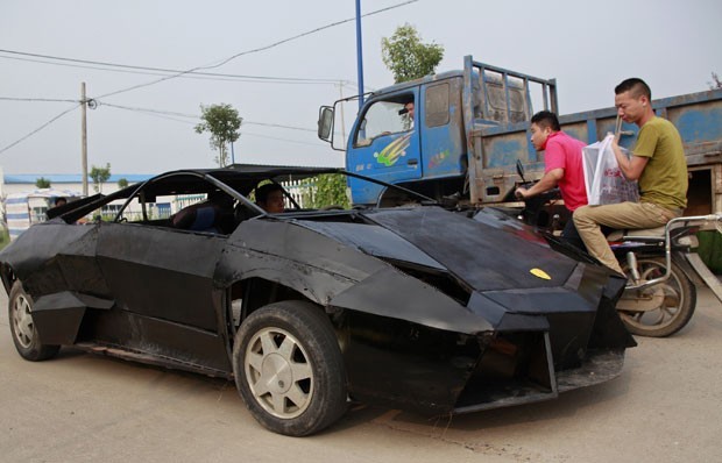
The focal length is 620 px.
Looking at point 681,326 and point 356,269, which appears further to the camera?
point 681,326

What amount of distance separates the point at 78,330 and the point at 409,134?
15.4 ft

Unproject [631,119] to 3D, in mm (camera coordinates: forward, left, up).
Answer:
(4621, -2007, 833)

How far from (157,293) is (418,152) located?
4557mm

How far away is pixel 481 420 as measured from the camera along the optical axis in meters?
3.17

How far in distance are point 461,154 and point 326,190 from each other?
637 cm

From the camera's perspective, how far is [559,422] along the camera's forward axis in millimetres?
3092

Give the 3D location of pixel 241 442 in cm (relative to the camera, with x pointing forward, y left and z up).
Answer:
(304, 58, -103)

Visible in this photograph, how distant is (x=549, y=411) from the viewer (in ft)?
10.7

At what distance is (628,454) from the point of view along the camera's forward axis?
106 inches

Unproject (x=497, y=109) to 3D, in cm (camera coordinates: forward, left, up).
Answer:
(768, -169, 150)

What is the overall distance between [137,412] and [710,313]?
4.84m

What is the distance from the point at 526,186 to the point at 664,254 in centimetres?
199

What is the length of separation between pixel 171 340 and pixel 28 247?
6.23 feet

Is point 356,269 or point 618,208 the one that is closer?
point 356,269

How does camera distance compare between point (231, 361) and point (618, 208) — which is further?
point (618, 208)

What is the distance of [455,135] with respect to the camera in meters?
7.40

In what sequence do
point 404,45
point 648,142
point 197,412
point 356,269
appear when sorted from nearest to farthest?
point 356,269 → point 197,412 → point 648,142 → point 404,45

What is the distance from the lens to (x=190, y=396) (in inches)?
152

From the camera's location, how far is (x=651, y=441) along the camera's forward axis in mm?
2840

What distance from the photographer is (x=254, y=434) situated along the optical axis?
3133 mm

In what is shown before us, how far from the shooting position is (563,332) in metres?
2.97

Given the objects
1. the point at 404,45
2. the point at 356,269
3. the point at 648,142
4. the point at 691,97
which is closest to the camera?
the point at 356,269
